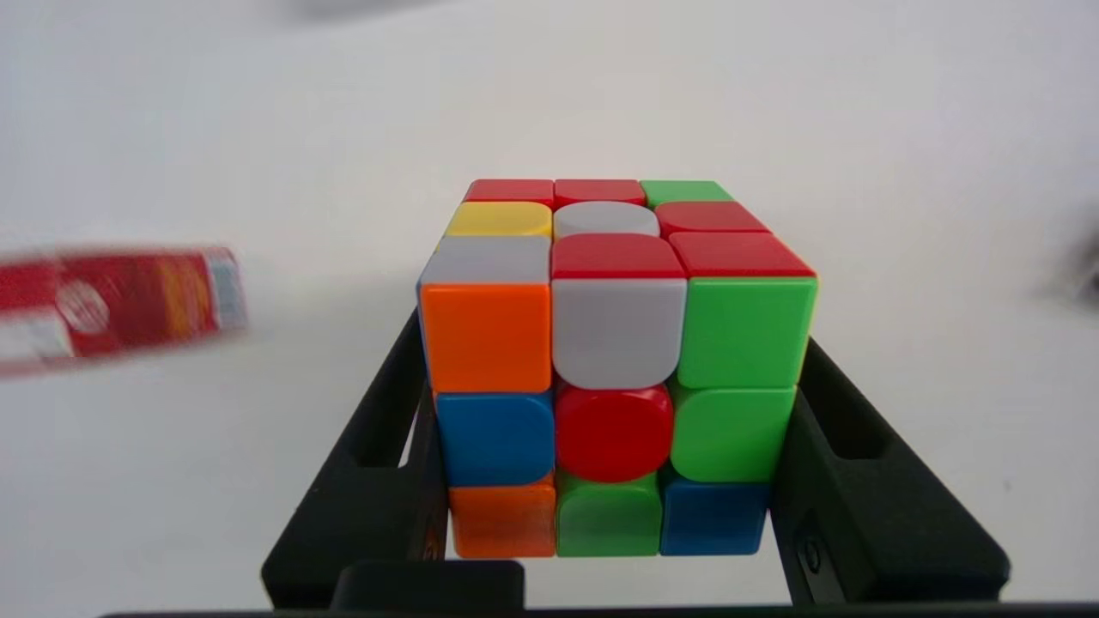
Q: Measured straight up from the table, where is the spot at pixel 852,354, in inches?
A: 0
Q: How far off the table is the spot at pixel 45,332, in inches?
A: 3
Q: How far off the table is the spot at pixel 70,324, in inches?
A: 3
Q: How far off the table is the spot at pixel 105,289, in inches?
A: 3
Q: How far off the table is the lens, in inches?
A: 10
